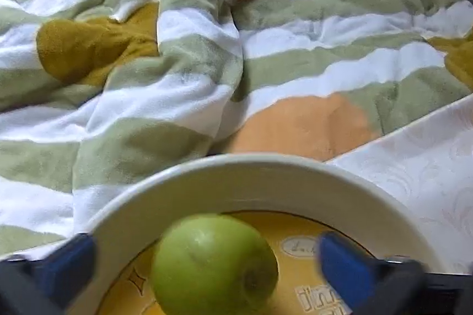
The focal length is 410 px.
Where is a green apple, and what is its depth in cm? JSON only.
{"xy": [214, 266], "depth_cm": 15.3}
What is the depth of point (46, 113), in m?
0.505
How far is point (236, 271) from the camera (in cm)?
15.3
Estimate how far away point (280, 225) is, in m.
0.207
